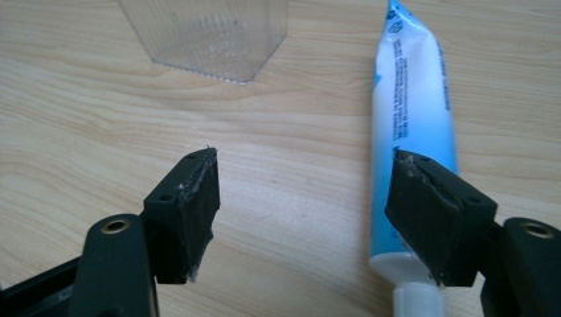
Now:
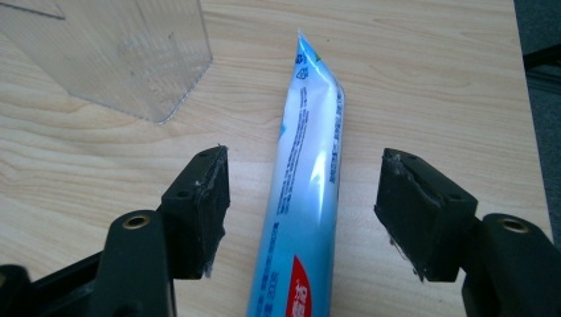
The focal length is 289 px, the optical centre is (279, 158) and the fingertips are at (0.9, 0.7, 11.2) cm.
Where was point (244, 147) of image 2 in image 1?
[330, 103]
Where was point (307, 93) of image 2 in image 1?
[402, 44]
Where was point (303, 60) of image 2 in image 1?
[396, 15]
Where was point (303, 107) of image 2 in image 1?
[399, 56]
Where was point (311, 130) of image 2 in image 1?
[414, 72]
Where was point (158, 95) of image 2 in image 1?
[237, 62]
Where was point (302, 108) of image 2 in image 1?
[397, 58]
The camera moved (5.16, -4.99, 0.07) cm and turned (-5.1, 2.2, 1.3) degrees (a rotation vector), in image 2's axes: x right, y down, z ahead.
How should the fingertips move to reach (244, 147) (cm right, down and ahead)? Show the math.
In image 1: (330, 103)
Lens distortion: small
With the camera's turn undone = (330, 103) rotated by (5.1, -2.2, -1.3) degrees = (318, 75)
Parallax in x = 318 - 244 = 74 px
Pixels from centre = 318 - 279 = 39 px
Depth = (focal length * move right - pixels from centre * move ahead) / parallax = (289 * 5.16 - 39 * 0.07) / 74 = (1491.24 - 2.73) / 74 = 1488.51 / 74 = 20.1 cm
Right of the camera = (x - centre x) * depth / focal length = (244 - 279) * 20.1 / 289 = -2.4 cm
Down from the camera = (y - centre y) * depth / focal length = (147 - 158) * 20.1 / 289 = -0.8 cm
From the fingertips = (right, down, depth) - fingertips = (-2.4, -0.8, 20.1) - (0.9, 0.7, 11.2) = (-3.3, -1.5, 8.9) cm
Between the fingers? no
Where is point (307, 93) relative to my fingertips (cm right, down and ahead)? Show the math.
In image 1: (402, 44)
Lens distortion: small
With the camera's turn undone = (402, 44) rotated by (5.1, -2.2, -1.3) degrees = (391, 12)
Parallax in x = 391 - 307 = 84 px
Pixels from centre = 391 - 279 = 112 px
Depth = (focal length * move right - pixels from centre * move ahead) / parallax = (289 * 5.16 - 112 * 0.07) / 84 = (1491.24 - 7.84) / 84 = 1483.4 / 84 = 17.7 cm
Right of the camera = (x - centre x) * depth / focal length = (307 - 279) * 17.7 / 289 = 1.7 cm
Down from the camera = (y - centre y) * depth / focal length = (93 - 158) * 17.7 / 289 = -4.0 cm
From the fingertips = (right, down, depth) - fingertips = (1.7, -4.0, 17.7) - (0.9, 0.7, 11.2) = (0.8, -4.7, 6.5) cm
Between the fingers? no
